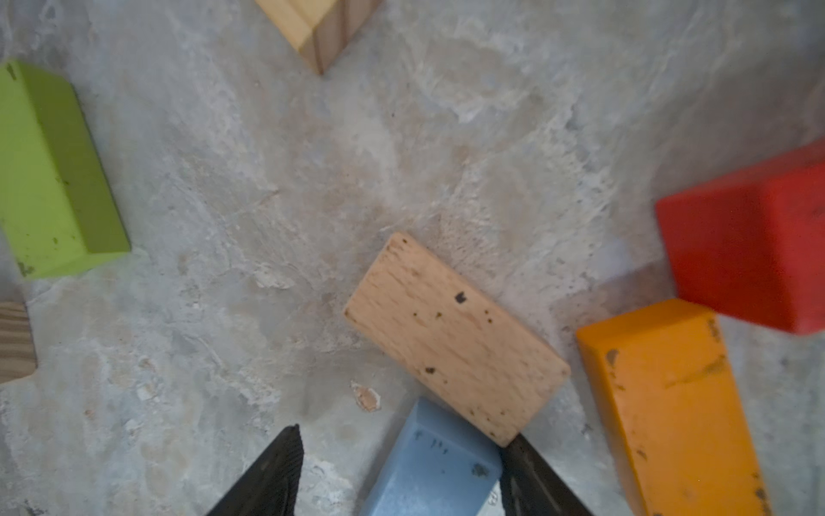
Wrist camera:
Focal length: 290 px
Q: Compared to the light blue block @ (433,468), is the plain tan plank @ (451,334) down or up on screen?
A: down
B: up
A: B
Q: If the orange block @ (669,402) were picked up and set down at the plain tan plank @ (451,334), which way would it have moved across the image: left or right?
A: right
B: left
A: B
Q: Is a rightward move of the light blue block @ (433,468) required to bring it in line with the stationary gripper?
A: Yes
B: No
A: B
